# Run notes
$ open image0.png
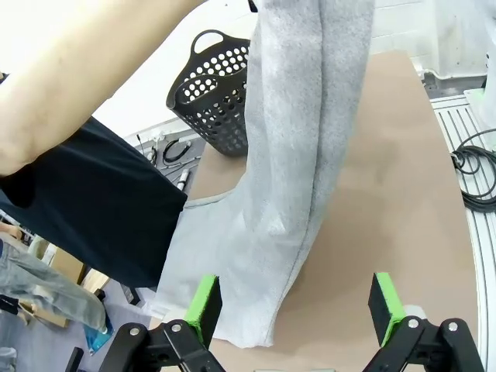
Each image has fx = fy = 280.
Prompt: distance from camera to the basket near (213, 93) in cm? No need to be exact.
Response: approx. 50 cm

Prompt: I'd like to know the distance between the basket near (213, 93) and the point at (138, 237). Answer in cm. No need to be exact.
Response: approx. 36 cm

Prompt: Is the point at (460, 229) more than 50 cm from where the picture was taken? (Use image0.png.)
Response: nope

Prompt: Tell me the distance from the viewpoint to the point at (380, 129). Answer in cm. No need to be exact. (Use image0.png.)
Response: approx. 53 cm

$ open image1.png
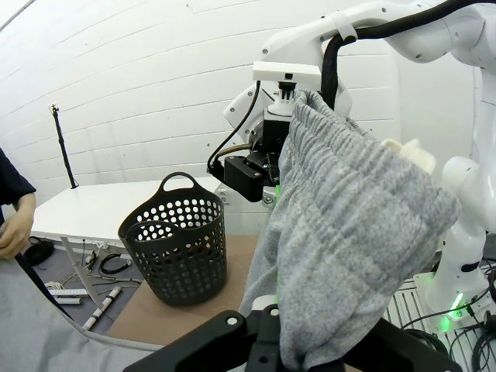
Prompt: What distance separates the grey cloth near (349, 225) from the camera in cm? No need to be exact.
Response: approx. 8 cm

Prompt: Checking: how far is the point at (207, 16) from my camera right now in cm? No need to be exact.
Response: approx. 148 cm

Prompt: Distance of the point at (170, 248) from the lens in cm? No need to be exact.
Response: approx. 50 cm

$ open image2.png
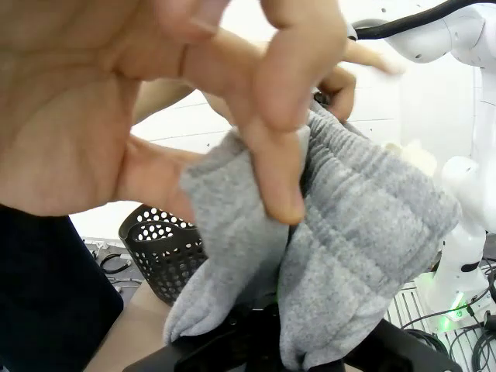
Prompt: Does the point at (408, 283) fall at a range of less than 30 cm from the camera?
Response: nope

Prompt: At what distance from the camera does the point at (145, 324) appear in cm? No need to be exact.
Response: approx. 55 cm

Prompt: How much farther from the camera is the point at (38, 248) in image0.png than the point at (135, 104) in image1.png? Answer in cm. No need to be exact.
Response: 38 cm

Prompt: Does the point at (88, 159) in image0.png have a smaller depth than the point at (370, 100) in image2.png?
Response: yep

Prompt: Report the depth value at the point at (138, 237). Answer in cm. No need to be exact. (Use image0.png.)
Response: approx. 60 cm

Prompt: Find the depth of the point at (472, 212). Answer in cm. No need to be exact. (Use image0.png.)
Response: approx. 46 cm

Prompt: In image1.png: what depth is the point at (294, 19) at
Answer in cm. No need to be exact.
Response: approx. 142 cm

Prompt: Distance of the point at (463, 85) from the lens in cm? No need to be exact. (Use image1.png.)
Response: approx. 128 cm

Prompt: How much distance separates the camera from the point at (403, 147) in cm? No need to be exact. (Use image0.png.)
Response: approx. 48 cm

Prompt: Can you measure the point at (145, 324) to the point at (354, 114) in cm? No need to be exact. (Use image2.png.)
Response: approx. 154 cm

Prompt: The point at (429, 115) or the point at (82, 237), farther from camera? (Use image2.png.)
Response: the point at (429, 115)

